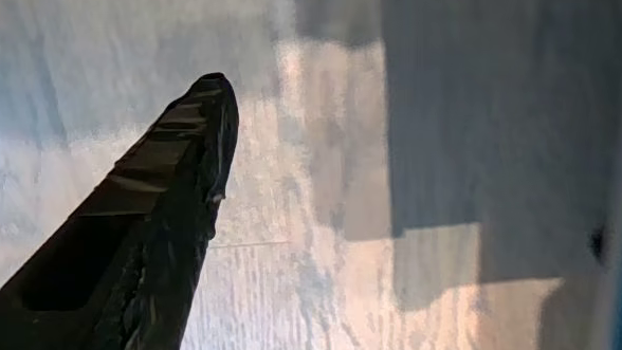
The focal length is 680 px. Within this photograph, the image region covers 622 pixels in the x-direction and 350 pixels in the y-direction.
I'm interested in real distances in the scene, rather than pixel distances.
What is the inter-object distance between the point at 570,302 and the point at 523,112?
0.578 ft

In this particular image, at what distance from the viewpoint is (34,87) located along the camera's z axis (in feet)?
1.389

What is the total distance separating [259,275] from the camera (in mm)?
489

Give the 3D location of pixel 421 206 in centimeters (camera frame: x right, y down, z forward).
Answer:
(7.7, 2.2, 46.4)

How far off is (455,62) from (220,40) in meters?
0.142

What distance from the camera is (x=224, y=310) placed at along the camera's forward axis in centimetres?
50.4

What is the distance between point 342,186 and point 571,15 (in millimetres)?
185

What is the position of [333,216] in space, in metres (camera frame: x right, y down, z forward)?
(0.017, 0.028, 0.467)

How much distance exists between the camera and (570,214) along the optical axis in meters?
0.467

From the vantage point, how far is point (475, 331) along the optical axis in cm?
51.9

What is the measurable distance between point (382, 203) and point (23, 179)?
0.731 feet

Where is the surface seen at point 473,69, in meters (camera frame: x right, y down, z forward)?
(0.102, -0.067, 0.414)

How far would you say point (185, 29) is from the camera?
1.335 feet

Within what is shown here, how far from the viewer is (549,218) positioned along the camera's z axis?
0.469 m

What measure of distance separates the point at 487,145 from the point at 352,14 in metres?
0.126

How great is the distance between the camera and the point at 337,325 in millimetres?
513

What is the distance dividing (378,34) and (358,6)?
0.021m

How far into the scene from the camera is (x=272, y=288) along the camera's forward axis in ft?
1.626
